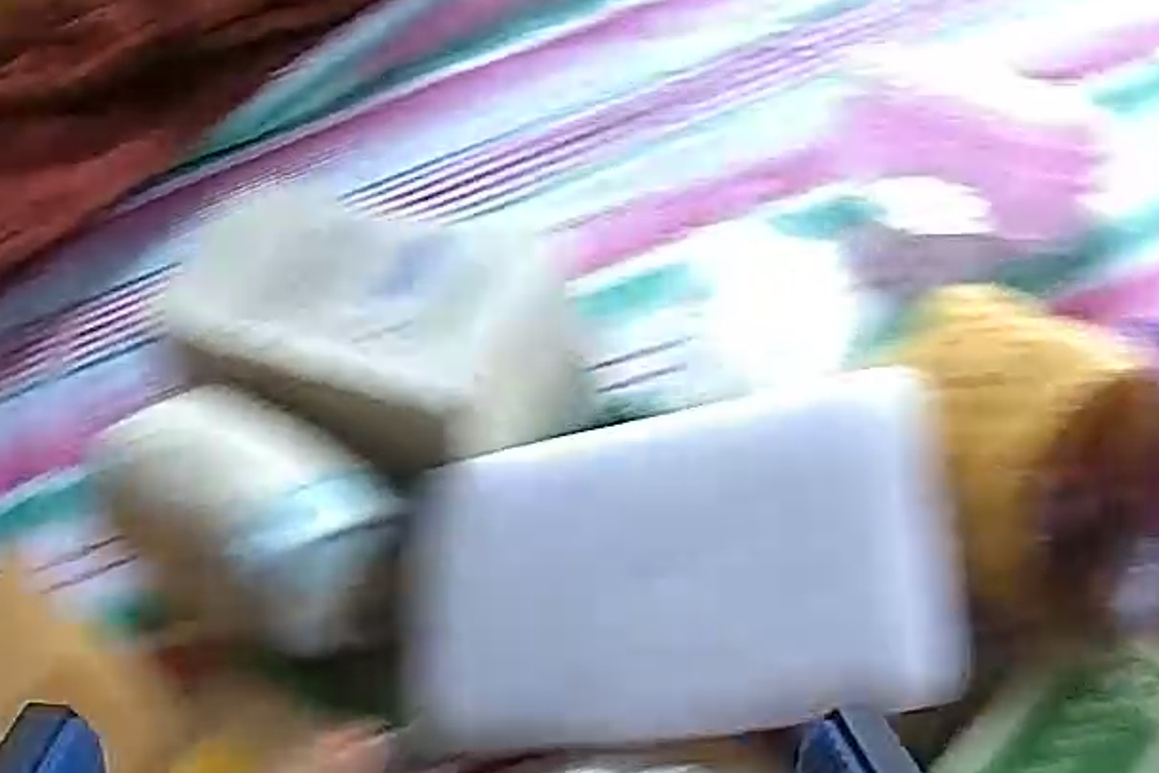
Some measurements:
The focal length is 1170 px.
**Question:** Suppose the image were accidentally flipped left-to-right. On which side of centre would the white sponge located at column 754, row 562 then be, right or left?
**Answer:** Left.

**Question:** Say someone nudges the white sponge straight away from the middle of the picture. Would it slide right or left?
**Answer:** Right.

